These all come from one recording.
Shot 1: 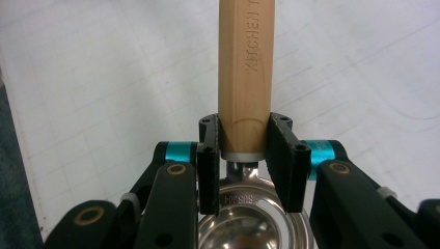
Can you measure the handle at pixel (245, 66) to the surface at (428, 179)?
16.3 centimeters.
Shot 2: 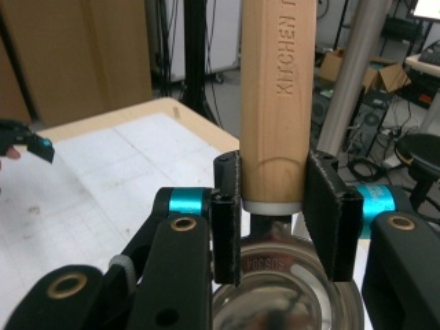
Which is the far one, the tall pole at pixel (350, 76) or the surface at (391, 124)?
The surface at (391, 124).
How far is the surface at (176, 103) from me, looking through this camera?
84.7 centimeters.
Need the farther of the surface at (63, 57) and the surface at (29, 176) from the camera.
The surface at (63, 57).
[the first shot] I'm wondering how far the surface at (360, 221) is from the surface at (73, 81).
22.5 centimeters.
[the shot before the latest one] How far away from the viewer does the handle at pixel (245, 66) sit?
9.2 centimeters.
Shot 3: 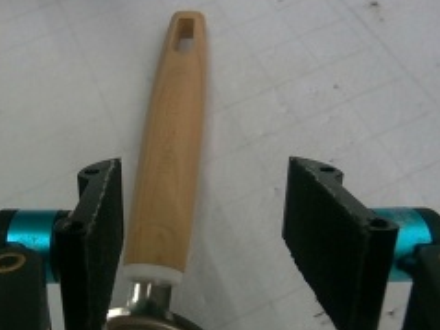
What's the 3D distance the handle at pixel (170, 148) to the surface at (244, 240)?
4.4 centimeters.
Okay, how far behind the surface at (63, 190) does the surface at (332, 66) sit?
3.1 centimeters.
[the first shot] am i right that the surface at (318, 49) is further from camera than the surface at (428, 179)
Yes.
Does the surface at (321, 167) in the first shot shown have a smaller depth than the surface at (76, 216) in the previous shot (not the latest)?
Yes.
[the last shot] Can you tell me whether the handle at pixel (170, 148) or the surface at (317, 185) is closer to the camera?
The surface at (317, 185).
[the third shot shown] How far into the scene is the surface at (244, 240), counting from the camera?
15.2 centimeters.
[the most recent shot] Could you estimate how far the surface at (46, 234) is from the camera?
7.0 centimeters.
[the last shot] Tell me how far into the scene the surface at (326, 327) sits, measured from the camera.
14.1 centimeters.
